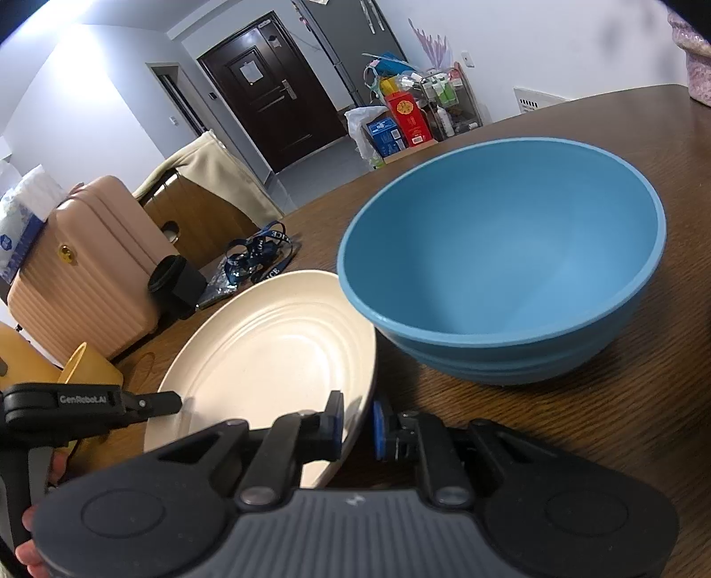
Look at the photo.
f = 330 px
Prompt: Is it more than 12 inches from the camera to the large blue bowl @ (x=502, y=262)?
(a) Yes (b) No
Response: (b)

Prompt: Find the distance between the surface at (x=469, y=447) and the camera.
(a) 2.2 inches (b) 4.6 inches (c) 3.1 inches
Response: (c)

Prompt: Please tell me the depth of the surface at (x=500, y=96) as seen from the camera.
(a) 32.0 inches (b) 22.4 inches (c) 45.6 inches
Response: (c)

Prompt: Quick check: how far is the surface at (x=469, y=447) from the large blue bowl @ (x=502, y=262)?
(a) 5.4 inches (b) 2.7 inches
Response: (a)

